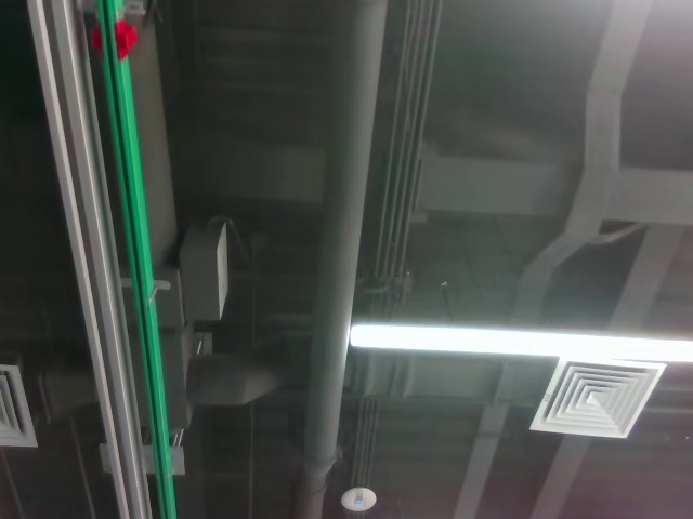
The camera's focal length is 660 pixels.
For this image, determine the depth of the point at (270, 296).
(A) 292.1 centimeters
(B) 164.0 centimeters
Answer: A
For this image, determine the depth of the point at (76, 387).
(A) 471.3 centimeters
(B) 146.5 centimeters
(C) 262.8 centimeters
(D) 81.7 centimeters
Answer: C
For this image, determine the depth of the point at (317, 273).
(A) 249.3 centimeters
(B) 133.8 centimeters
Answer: A
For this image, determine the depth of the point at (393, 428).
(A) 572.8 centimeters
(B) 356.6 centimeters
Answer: B
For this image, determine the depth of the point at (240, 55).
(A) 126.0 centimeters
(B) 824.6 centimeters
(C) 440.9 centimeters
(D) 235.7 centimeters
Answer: D
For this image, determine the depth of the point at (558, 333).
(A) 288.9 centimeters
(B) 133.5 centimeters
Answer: A
